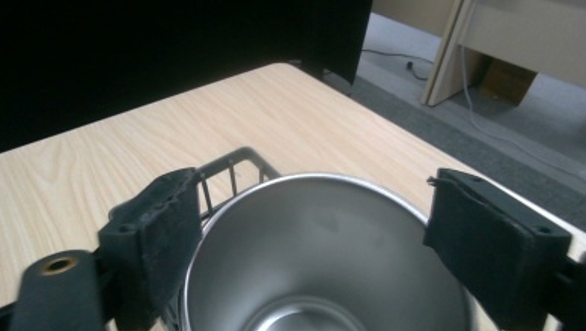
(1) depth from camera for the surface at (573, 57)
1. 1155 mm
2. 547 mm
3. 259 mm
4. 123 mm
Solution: 1.
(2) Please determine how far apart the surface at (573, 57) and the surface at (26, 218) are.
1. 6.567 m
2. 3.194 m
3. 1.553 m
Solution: 3.
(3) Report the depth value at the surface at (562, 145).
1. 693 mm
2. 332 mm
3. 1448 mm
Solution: 3.
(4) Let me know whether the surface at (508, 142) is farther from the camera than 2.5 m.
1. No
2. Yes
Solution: 1.
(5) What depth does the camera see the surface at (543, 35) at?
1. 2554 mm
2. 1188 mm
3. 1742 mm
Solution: 2.
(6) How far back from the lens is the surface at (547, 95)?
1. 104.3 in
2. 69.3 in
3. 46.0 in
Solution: 2.
